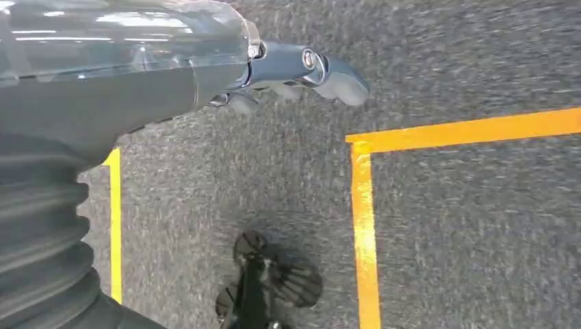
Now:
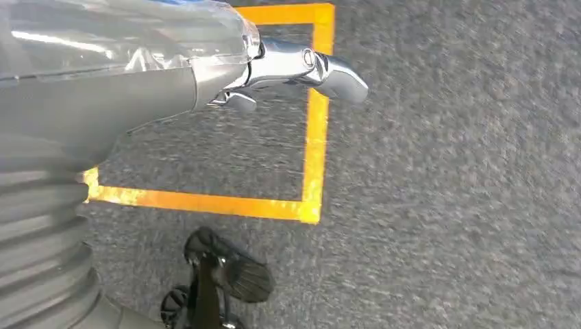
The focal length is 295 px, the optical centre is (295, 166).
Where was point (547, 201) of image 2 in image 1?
out of view
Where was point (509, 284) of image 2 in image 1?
out of view
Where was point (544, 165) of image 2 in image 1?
out of view
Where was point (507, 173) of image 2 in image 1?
out of view
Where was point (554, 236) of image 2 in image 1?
out of view
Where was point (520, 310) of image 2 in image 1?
out of view
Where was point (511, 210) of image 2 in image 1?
out of view
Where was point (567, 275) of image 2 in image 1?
out of view
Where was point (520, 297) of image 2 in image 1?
out of view
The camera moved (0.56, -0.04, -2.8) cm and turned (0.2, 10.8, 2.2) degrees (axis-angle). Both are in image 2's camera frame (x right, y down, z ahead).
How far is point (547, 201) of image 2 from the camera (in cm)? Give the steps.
Same point in image 1: out of view, so can't triangulate
Depth by eye: about 30.6 cm
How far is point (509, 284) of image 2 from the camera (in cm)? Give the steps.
Same point in image 1: out of view, so can't triangulate
Depth by eye: about 30.8 cm
